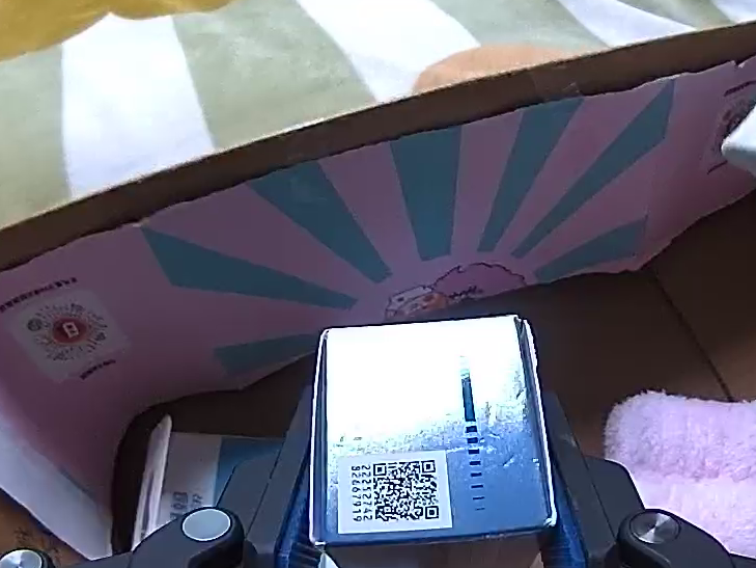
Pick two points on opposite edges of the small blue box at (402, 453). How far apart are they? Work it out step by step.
Real size ≈ 3.4 cm
Edges: (311, 461), (546, 443)
Apparent size = √((546 - 311)² + (461 - 443)²) = 236 px
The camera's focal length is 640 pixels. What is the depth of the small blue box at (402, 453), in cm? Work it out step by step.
Depth = focal length × real size / apparent size = 640 × 3.4 / 236 = 9.2 cm
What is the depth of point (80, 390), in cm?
17.2
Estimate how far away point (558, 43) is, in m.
0.32
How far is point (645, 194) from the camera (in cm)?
20.6
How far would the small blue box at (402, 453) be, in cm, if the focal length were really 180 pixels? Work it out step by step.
Depth = focal length × real size / apparent size = 180 × 3.4 / 236 = 2.6 cm
